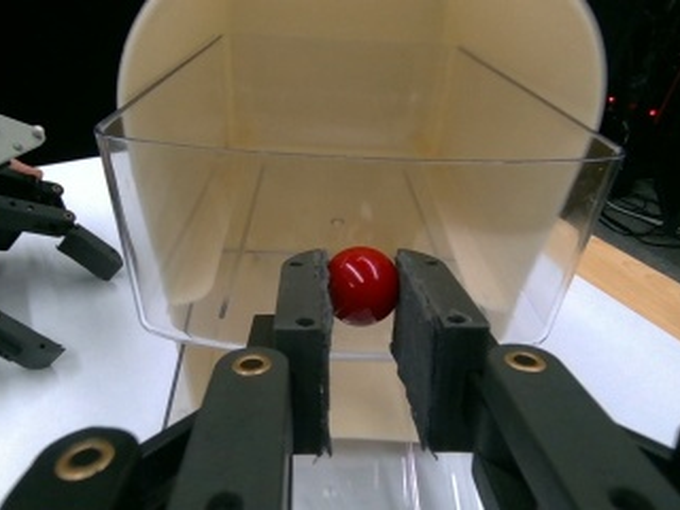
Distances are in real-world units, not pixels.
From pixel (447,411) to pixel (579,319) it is 289 millimeters.
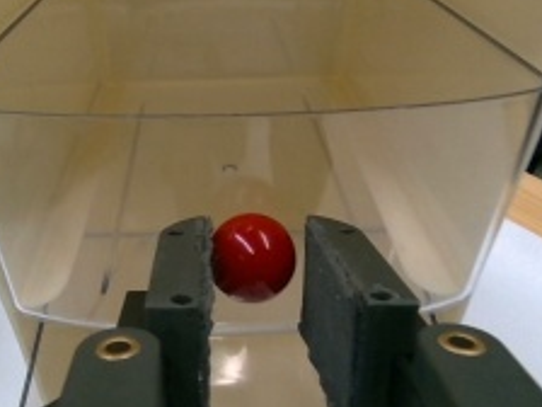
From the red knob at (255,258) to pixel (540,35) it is 77 millimeters.
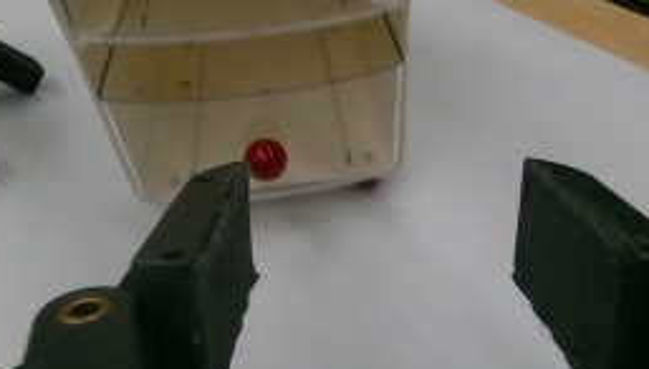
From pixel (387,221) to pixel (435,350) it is 69 millimeters.
